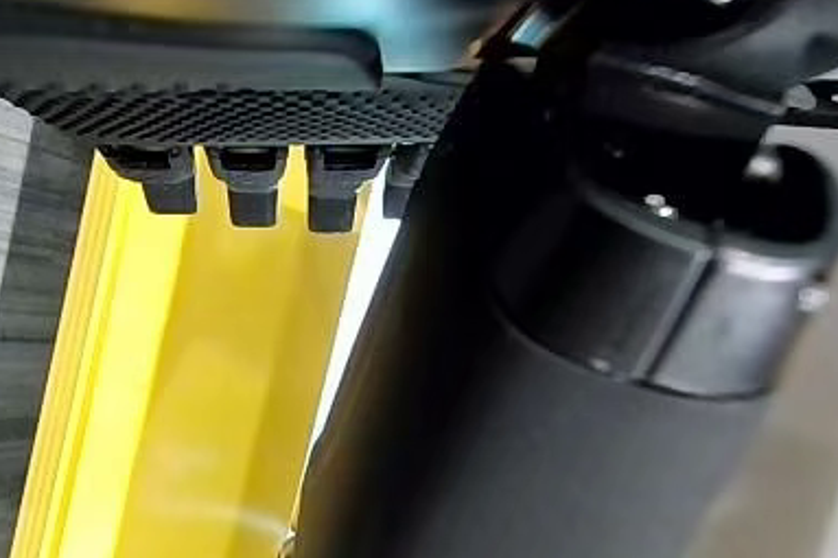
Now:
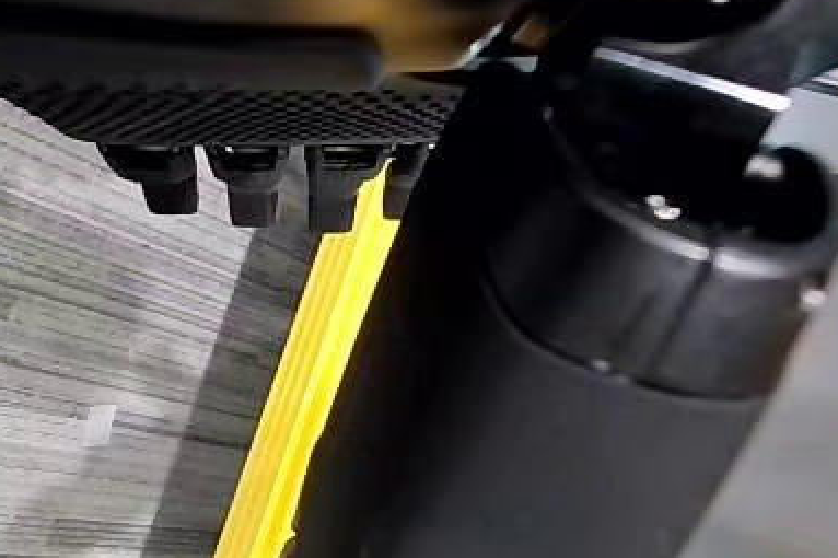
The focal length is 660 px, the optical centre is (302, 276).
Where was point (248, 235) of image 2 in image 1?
[26, 146]
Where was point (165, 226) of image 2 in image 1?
out of view
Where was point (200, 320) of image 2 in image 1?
out of view
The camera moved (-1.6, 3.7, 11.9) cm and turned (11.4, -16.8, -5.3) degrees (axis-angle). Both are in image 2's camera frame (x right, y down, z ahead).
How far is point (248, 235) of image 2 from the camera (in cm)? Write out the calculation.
Same point in image 1: (26, 146)
Lens distortion: small
With the camera's turn undone = (26, 146) rotated by (-11.4, 16.8, 5.3) degrees = (243, 270)
Parallax in y = 270 - 235 = 35 px
Pixels from centre = 270 - 276 = -6 px
Depth = (focal length × move down - pixels from centre × move ahead) / parallax = (660 × 3.7 - (-6) × 11.9) / 35 = (2442 - (-71.4)) / 35 = 2513.4 / 35 = 71.8 cm
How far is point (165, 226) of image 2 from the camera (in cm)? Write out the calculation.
Same point in image 1: out of view, so can't triangulate
Depth ≈ 65.9 cm
